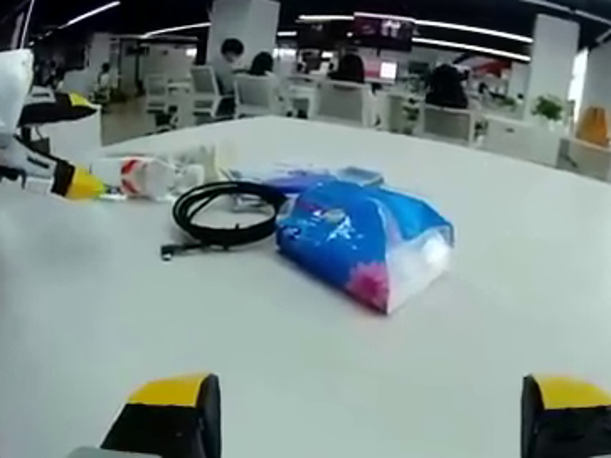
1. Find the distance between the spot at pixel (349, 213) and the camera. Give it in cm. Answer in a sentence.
The picture puts the spot at pixel (349, 213) at a depth of 30.8 cm.
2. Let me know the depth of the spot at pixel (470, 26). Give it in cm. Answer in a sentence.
The scene depth at the spot at pixel (470, 26) is 440.6 cm.
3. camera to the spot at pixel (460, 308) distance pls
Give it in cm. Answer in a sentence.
The spot at pixel (460, 308) sits 27.2 cm from the camera.
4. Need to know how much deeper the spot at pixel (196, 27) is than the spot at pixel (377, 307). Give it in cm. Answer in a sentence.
Seen from the camera, the spot at pixel (196, 27) lies further off than the spot at pixel (377, 307) by about 482.9 cm.
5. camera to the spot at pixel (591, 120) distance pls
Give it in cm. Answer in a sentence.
Along the camera's viewing axis, the spot at pixel (591, 120) is 298.4 cm out.
